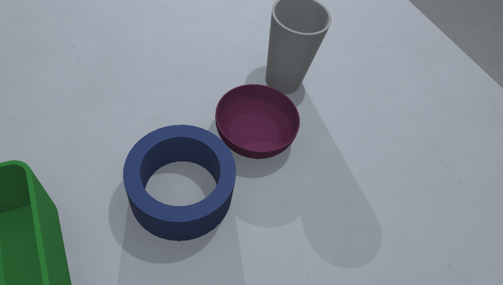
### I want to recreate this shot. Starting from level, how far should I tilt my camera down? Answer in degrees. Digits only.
55

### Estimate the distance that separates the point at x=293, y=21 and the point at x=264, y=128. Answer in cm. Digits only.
14

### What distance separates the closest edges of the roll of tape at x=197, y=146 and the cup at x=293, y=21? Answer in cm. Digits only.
13

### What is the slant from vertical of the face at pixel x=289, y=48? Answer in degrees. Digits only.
5

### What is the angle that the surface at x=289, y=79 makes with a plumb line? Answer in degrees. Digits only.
6

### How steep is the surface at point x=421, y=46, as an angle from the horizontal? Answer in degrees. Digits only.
0

